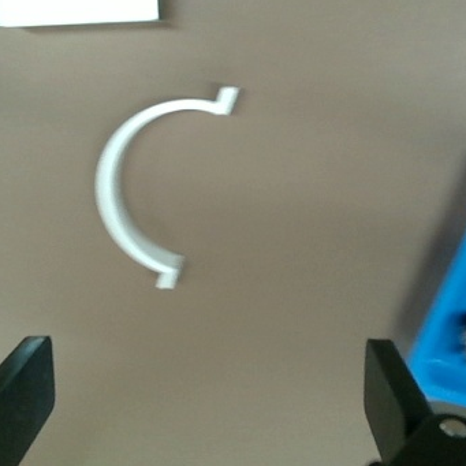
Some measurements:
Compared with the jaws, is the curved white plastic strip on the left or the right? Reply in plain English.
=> With respect to the fingers, the curved white plastic strip is located on the left.
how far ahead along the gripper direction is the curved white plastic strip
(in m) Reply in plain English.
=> The forward distance from the fingertips along the gripper's axis to the curved white plastic strip is 0.325 m.
